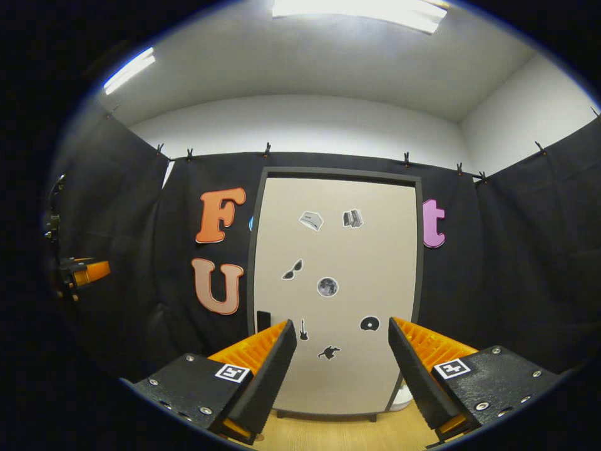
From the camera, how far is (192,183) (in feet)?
3.88

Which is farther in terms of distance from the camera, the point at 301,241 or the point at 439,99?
the point at 439,99

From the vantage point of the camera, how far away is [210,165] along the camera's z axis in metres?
1.22

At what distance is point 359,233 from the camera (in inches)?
19.07

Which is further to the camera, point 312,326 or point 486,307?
point 486,307

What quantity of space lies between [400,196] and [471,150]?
1.87 meters

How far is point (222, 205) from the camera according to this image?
1.14 metres

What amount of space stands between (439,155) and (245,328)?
225.6 centimetres

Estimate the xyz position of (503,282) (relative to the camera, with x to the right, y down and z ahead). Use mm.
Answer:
(1246, 412, 731)

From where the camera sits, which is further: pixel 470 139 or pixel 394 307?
pixel 470 139

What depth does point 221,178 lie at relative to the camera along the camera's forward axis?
1.19 metres

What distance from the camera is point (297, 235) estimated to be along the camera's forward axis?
1.637ft

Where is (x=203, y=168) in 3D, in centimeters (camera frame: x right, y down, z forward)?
(-67.8, -43.3, 121.3)

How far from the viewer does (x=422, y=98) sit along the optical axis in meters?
1.40

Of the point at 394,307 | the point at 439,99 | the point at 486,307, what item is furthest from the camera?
the point at 439,99

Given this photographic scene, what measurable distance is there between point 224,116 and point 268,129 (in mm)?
608

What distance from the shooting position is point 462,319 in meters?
0.86

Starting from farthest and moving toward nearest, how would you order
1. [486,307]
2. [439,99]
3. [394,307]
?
[439,99], [486,307], [394,307]

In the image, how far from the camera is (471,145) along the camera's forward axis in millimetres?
1350

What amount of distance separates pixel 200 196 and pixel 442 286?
66.65 inches

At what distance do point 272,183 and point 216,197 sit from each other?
0.76 meters

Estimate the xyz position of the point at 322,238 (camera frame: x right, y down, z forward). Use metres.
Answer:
(0.054, 0.037, 0.491)

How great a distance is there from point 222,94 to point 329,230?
2407 mm
